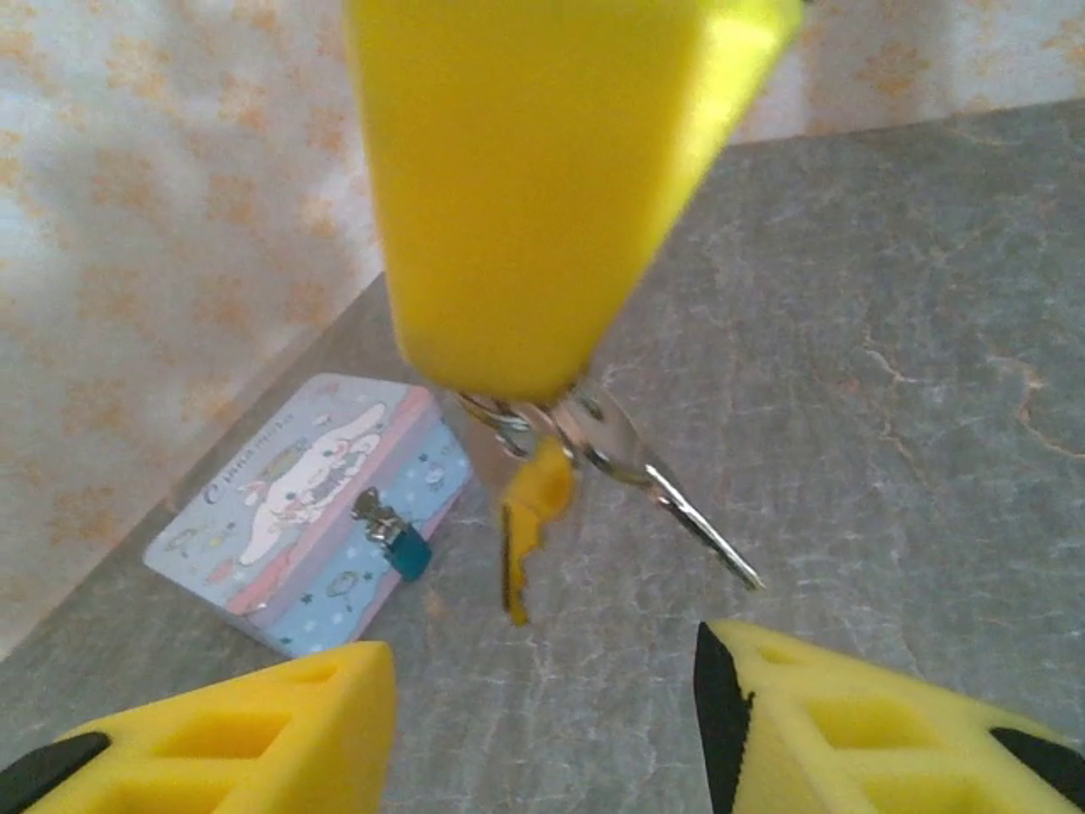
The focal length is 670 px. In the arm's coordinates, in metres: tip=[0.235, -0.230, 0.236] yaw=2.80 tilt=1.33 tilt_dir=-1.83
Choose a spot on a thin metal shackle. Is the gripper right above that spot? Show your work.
Thin metal shackle: pixel (402, 545)
Spot straight below the gripper: below the picture
Gap right in the picture ≈ -0.164 m
Gap up in the picture ≈ 0.210 m
Picture right, in the arm's axes = (cos(yaw), sin(yaw)) = (cos(2.80), sin(2.80)) = (-0.942, 0.335)
Picture up, in the arm's axes = (-sin(yaw), cos(yaw)) = (-0.335, -0.942)
Move = gap right * picture right + gap up * picture up = -0.164 * (-0.942, 0.335) + 0.210 * (-0.335, -0.942) = (0.084, -0.253) m
Target = tip + move = (0.235, -0.230) + (0.084, -0.253) = (0.319, -0.483) m
Length of the move = sqrt(0.084^2 + (-0.253)^2) = 0.267 m
Lined up (within 0.02 m)? 0.267 >= 0.02, so no
